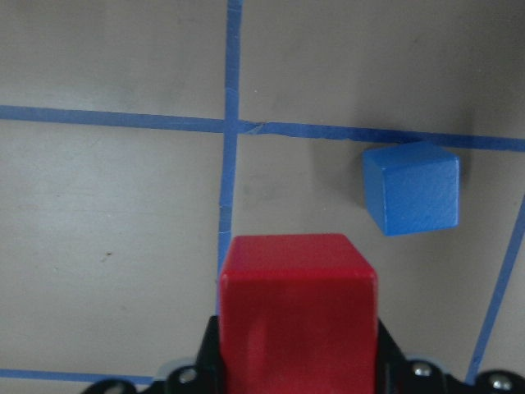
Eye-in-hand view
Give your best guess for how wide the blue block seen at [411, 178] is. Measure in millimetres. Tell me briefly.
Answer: Something like 62 millimetres.
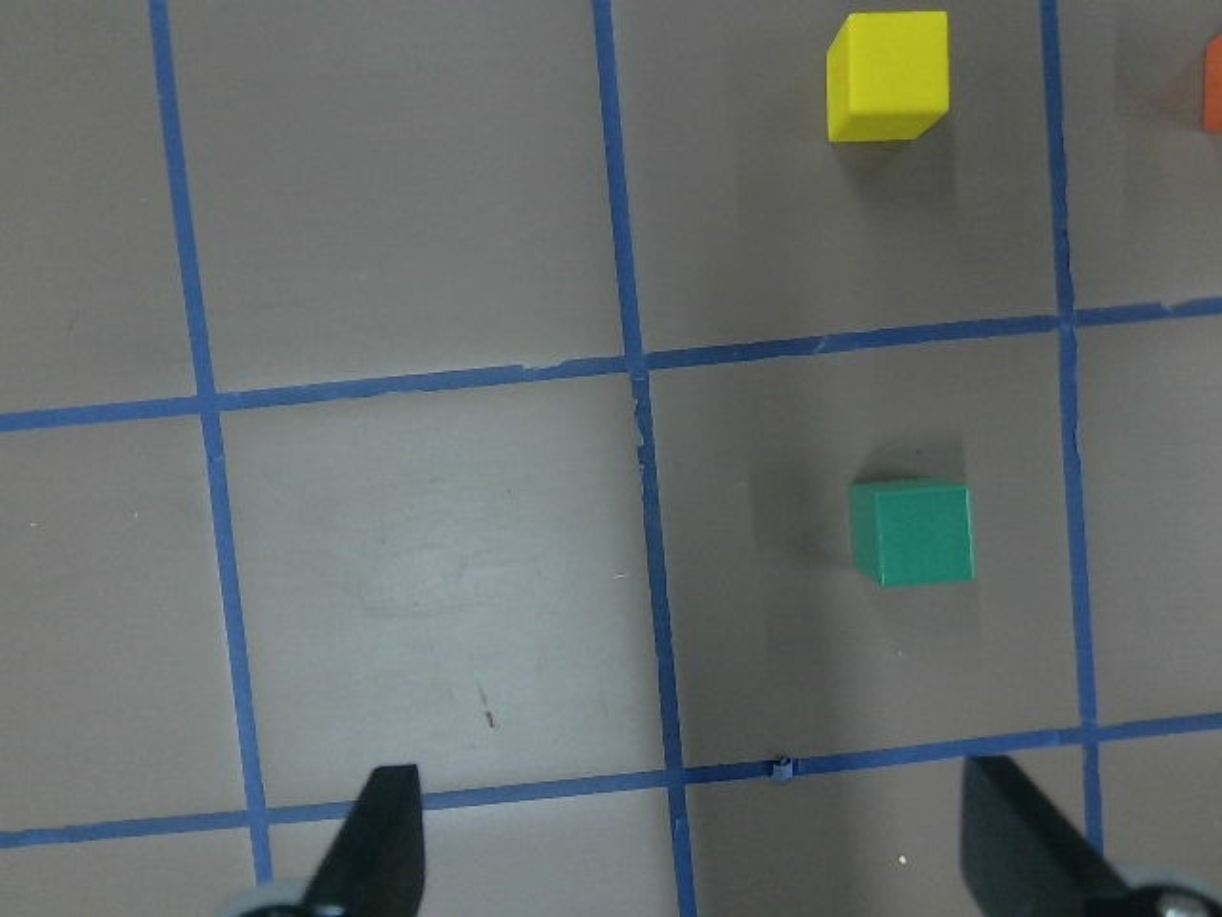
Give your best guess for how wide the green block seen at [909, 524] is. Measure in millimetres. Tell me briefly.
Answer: Something like 59 millimetres.
